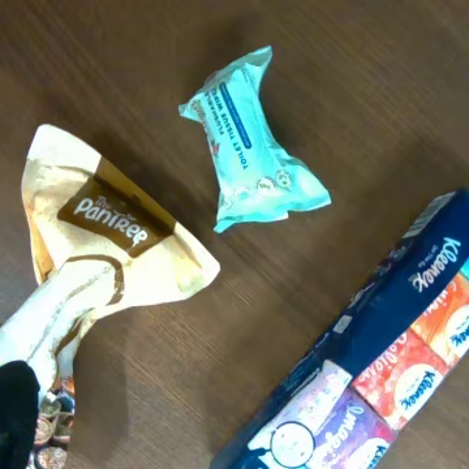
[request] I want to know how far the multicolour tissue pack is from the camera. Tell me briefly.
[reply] Close to 10.6 inches.
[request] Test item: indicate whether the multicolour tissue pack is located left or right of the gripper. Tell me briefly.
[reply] That's right.
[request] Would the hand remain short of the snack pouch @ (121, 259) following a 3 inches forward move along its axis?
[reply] Yep
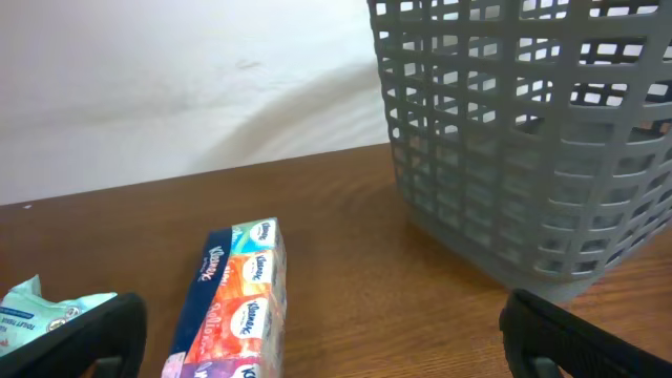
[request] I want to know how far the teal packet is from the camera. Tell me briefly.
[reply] Close to 11.0 inches.
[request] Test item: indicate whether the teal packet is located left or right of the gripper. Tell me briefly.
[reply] That's left.
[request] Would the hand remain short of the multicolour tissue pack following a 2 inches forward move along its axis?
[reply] Yep
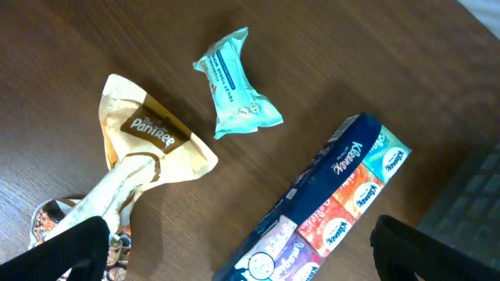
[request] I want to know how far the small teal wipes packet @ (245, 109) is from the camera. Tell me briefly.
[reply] Close to 11.1 inches.
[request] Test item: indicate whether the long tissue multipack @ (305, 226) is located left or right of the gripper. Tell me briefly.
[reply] That's right.
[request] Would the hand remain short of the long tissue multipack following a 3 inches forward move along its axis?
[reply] Yep
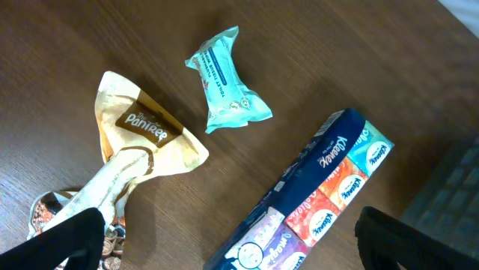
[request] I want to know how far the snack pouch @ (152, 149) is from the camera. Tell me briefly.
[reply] Close to 10.7 inches.
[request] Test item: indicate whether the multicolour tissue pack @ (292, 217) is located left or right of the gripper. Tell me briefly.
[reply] That's right.
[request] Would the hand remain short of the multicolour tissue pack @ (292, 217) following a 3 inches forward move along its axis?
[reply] Yep
